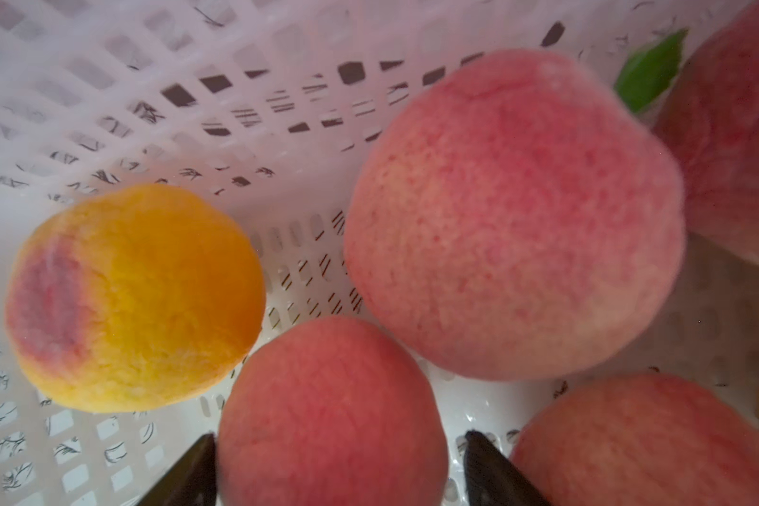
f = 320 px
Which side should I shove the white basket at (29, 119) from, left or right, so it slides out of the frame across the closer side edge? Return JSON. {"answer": "right"}
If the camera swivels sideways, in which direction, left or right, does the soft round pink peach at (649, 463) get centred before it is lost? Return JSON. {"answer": "right"}
